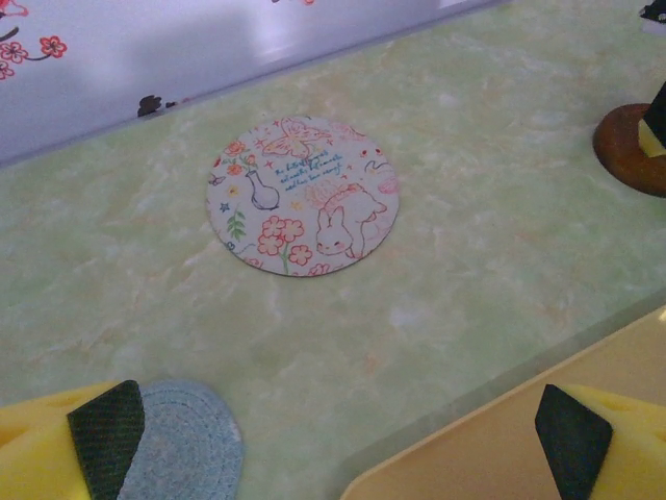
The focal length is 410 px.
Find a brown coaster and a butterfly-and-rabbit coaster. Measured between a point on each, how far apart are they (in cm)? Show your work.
Brown coaster: pixel (618, 151), depth ≈ 37.0 cm
Butterfly-and-rabbit coaster: pixel (304, 188), depth ≈ 37.7 cm
Difference across the image ≈ 28.9 cm
Depth difference = 37.7 − 37.0 = 0.7 cm
Straight-line distance = √(difference across the image² + depth difference²) = √(28.9² + 0.7²) = 28.9 cm
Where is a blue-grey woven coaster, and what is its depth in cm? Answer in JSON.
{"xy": [188, 458], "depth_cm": 26.5}
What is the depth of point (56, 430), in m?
0.071
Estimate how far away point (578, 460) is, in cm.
8.3
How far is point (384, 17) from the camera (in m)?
0.494
